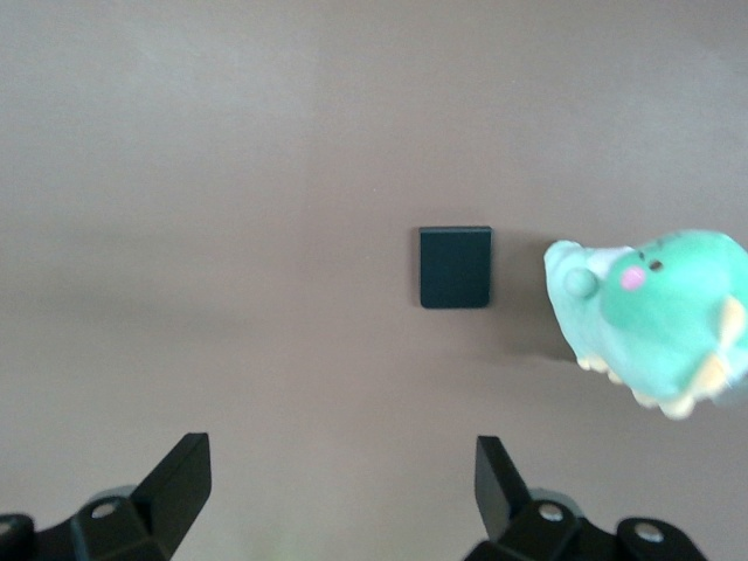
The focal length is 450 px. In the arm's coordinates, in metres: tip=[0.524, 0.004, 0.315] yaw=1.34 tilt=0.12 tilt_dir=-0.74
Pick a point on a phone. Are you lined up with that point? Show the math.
Phone: at (455, 268)
Going straight down, the gripper lands at: (381, 273)
Gap right in the picture ≈ 0.077 m
Gap up in the picture ≈ 0.007 m
Picture right, in the arm's axes = (cos(yaw), sin(yaw)) = (cos(1.34), sin(1.34)) = (0.229, 0.973)
Picture up, in the arm's axes = (-sin(yaw), cos(yaw)) = (-0.973, 0.229)
Move = gap right * picture right + gap up * picture up = 0.077 * (0.229, 0.973) + 0.007 * (-0.973, 0.229) = (0.011, 0.077) m
Goal = tip + move = (0.524, 0.004) + (0.011, 0.077) = (0.535, 0.081) m
Distance to move = sqrt(0.011^2 + 0.077^2) = 0.078 m
Lined up (within 0.02 m)? 0.078 >= 0.02, so no
